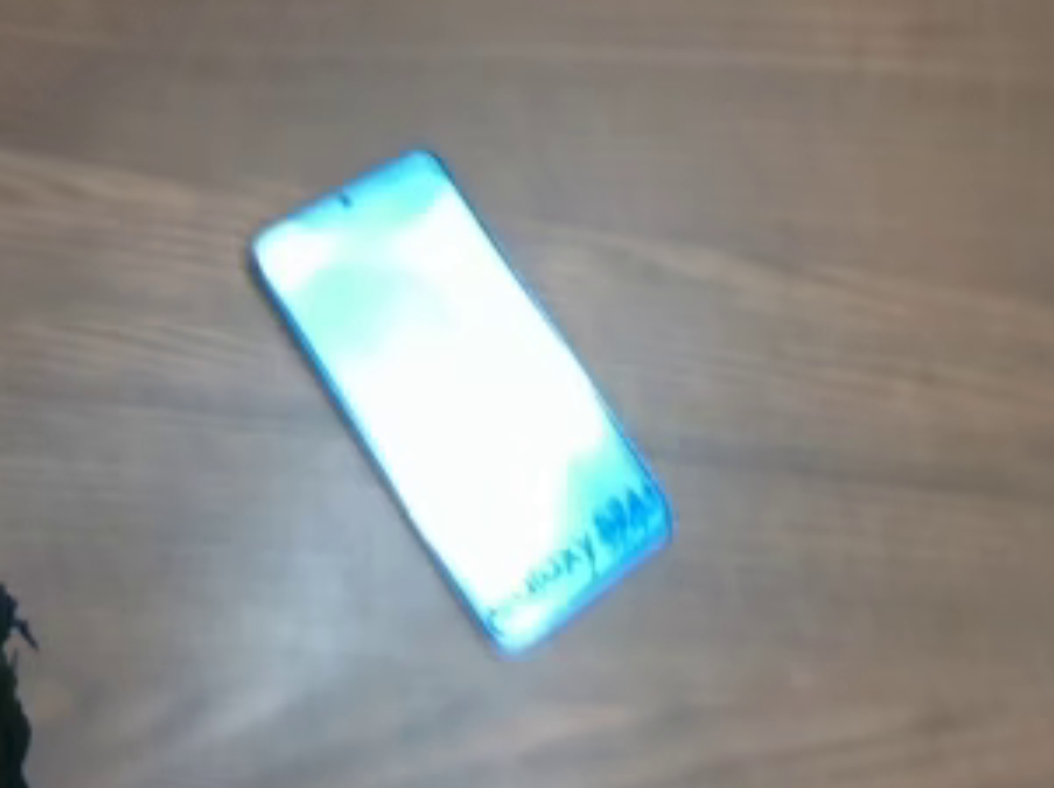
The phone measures 7.6 cm across.
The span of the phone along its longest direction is 15.9 cm.
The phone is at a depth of 37.9 cm.
